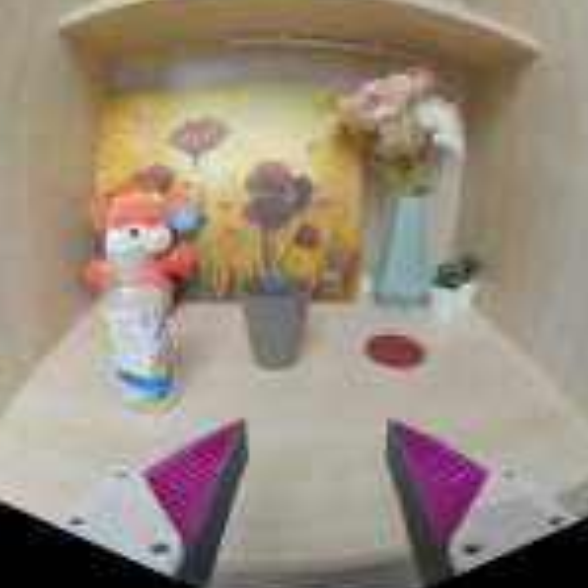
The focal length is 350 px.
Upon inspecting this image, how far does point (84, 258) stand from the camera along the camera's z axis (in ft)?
1.822

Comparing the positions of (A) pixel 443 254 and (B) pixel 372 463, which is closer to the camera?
(B) pixel 372 463

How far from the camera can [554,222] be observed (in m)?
0.384

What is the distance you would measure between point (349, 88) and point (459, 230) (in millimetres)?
375

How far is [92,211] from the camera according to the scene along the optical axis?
1.561 ft

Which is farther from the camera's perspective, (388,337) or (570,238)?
(388,337)

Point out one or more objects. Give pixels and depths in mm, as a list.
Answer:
- shelf (297, 17): 423 mm
- small red coaster (396, 349): 485 mm
- yellow flower poster (250, 183): 574 mm
- grey cup (278, 325): 398 mm
- bottle (140, 341): 307 mm
- tall bluish vase (404, 242): 550 mm

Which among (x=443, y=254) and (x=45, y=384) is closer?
(x=45, y=384)

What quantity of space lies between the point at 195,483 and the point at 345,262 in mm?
537

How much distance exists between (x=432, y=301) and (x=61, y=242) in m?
0.647

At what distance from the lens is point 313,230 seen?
595 mm

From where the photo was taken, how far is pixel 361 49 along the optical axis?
1.711 ft

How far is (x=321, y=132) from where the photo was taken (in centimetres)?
56.6

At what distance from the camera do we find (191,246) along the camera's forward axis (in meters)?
0.587

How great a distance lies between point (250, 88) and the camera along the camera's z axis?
544 millimetres

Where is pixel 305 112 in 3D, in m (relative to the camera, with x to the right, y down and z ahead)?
(0.018, -0.324, 0.558)

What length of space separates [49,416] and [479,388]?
53.5 cm

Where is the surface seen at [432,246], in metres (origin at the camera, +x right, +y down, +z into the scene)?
(0.300, -0.104, 0.708)
